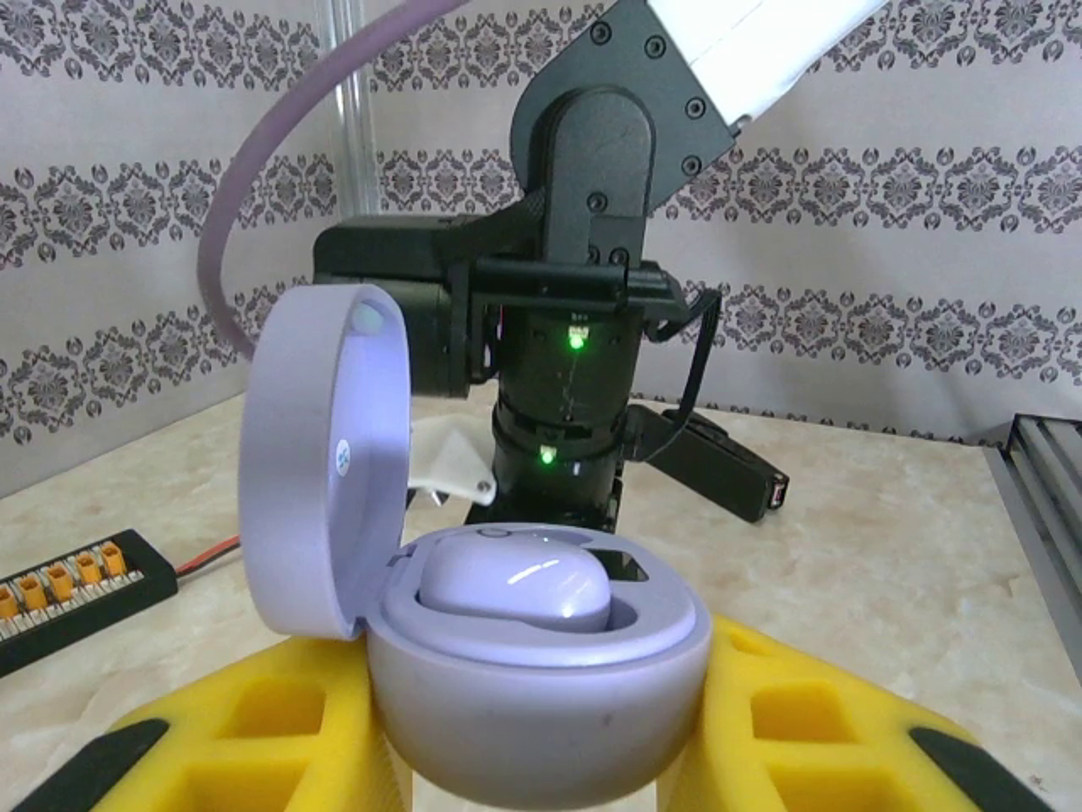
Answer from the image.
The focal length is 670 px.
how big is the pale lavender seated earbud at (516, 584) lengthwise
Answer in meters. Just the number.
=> 0.023
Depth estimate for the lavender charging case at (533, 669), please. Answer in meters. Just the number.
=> 0.067
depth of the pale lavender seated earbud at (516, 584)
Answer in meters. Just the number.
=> 0.079
